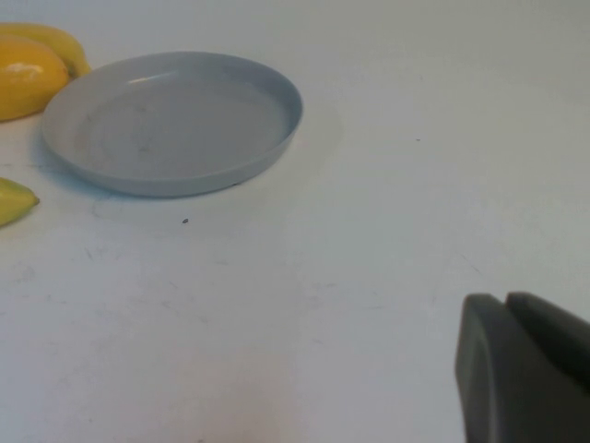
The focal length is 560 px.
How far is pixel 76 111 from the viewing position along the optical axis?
0.44 meters

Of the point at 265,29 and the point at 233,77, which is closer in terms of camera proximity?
the point at 233,77

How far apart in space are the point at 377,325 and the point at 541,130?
0.830 ft

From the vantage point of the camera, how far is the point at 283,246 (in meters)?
0.34

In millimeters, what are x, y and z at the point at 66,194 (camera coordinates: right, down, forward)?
(-153, -26, 380)

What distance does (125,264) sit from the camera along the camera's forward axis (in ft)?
1.08

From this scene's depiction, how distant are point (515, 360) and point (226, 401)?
19.8 centimetres

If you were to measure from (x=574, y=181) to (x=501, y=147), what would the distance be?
0.192ft

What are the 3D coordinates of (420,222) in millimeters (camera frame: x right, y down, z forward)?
(83, -7, 364)

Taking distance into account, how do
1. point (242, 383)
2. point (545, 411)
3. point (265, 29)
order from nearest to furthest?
point (545, 411)
point (242, 383)
point (265, 29)

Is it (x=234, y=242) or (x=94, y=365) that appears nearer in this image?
(x=94, y=365)

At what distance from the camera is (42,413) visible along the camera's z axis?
0.26 metres

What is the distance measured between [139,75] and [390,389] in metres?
0.35

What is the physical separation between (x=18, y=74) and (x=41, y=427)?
0.941 ft

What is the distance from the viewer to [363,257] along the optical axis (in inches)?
13.30

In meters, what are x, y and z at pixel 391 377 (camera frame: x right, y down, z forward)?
(0.048, 0.070, 0.275)

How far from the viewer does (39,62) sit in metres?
0.44

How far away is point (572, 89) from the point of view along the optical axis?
1.660 feet

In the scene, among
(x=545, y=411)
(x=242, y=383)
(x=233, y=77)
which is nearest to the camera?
(x=545, y=411)

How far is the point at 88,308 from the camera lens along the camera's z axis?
0.999 feet

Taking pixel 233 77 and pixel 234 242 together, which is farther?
pixel 233 77

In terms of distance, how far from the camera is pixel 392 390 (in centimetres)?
27.0

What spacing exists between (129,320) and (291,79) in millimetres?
297
